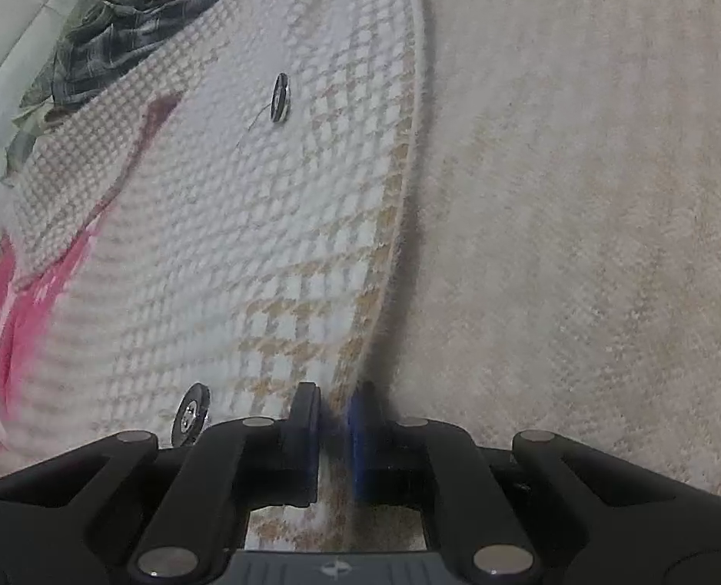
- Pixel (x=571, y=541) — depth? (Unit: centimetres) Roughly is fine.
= 7
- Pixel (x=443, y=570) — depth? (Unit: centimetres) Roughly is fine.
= 6
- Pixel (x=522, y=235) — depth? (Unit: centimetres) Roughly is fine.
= 16
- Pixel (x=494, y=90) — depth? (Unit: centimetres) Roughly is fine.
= 19
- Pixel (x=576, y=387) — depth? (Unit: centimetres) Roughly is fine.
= 12
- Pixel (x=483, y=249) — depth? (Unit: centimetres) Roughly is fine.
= 16
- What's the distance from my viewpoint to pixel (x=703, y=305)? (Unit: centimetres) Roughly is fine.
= 11
